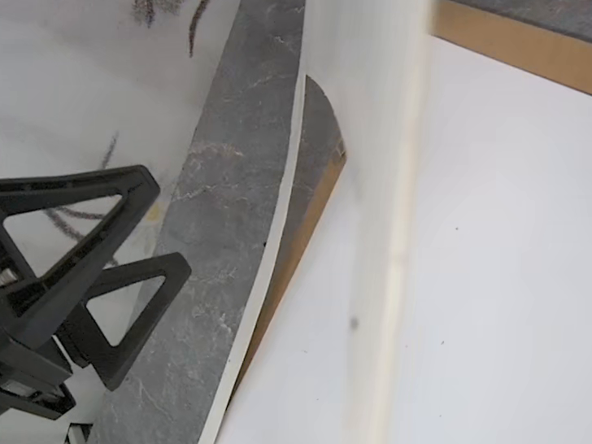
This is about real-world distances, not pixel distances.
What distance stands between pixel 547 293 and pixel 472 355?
0.040 meters

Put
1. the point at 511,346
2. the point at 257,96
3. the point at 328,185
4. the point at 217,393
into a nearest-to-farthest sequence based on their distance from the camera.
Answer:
the point at 511,346, the point at 328,185, the point at 217,393, the point at 257,96

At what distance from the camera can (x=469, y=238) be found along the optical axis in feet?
0.784

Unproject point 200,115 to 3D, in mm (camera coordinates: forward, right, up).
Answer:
(536, -86, 89)

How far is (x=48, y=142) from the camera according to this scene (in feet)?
1.590

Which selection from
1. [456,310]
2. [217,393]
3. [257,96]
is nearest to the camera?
[456,310]

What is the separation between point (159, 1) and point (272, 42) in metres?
0.128

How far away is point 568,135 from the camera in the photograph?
21.6 centimetres

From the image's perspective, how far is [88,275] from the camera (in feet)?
0.735

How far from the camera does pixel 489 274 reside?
0.744 ft

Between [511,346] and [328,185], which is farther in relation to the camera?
[328,185]

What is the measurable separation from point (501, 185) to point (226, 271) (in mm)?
222

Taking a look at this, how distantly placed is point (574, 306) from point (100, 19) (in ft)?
1.370

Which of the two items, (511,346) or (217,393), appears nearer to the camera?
(511,346)

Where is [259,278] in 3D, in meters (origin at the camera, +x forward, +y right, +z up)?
(0.362, -0.022, -0.036)

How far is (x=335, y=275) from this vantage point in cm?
30.3

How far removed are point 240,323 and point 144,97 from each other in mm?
232

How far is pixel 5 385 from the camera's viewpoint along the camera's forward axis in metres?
0.224

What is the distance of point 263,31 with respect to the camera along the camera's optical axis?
434 mm

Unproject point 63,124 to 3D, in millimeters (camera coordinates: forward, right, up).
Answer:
(486, -190, 72)

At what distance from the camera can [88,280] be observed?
0.224 m

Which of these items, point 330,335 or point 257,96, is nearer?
point 330,335

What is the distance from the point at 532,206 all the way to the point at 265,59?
0.255m
